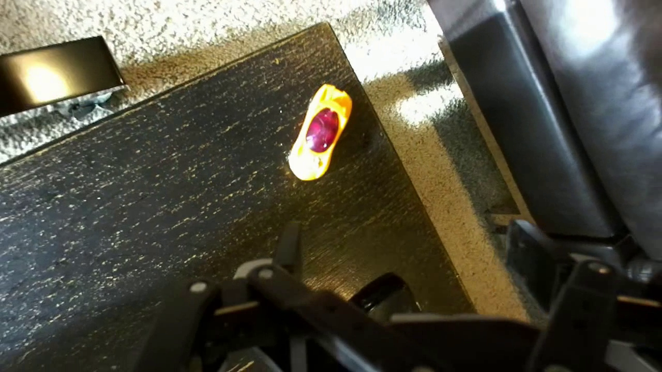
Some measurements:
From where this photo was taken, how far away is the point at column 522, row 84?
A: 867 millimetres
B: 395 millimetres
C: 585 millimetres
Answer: C: 585 millimetres
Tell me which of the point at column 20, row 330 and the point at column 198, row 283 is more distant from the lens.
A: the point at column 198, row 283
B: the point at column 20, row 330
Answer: B: the point at column 20, row 330
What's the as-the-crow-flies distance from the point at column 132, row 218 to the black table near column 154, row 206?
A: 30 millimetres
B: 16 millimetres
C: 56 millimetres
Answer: B: 16 millimetres
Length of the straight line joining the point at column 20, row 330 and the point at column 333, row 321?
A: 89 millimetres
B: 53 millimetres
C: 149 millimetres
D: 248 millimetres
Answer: D: 248 millimetres
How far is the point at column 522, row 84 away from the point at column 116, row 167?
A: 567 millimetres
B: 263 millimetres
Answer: A: 567 millimetres
